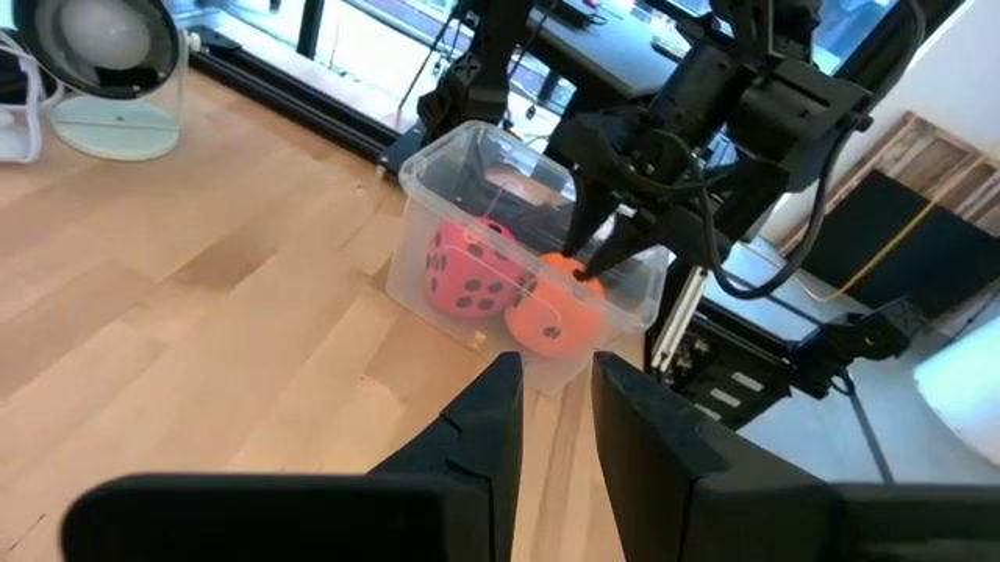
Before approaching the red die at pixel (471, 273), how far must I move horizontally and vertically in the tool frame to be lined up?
Left by 4.3 cm / down by 9.7 cm.
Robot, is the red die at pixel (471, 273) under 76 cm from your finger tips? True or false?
True.
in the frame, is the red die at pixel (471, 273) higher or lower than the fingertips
Higher.
